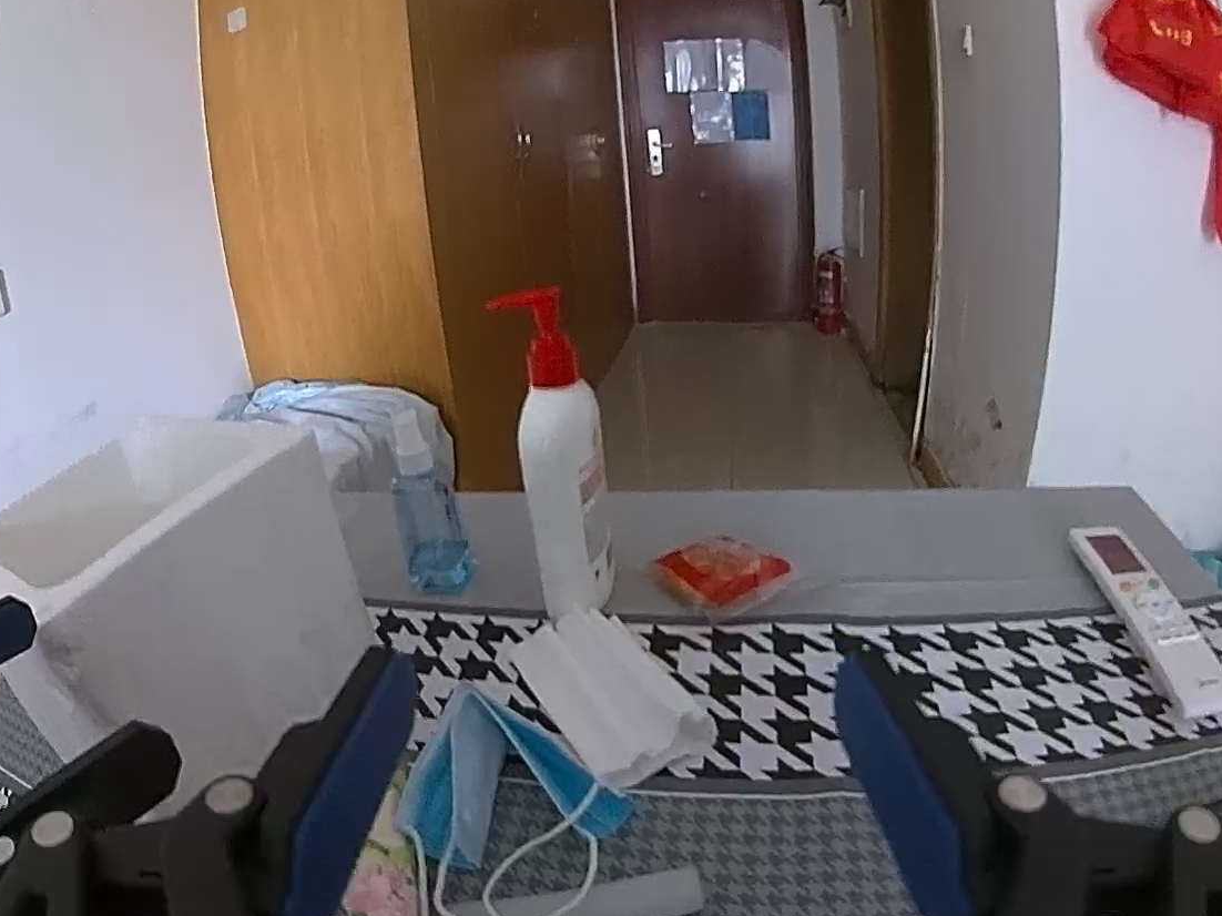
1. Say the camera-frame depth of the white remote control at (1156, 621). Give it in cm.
That's 31.5 centimetres.
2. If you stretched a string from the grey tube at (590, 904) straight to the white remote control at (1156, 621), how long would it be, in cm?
Looks like 35.9 centimetres.
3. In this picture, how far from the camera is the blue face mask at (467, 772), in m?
Maybe 0.278 metres.
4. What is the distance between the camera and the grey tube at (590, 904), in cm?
Looks like 23.3 centimetres.
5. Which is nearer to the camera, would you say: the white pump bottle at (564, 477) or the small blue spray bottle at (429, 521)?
the white pump bottle
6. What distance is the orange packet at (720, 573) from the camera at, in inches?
I'd say 16.1 inches.
